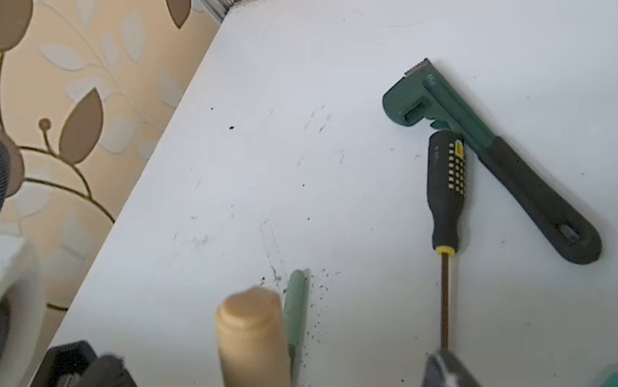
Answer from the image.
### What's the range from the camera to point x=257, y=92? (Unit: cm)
Depth: 64.9 cm.

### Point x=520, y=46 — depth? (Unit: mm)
Its depth is about 445 mm.

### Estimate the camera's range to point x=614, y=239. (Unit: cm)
It's about 33.4 cm away.

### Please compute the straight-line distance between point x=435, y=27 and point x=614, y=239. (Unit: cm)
About 26.9 cm, straight-line.

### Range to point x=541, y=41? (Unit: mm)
Approximately 435 mm.

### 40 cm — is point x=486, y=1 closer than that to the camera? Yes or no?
No.

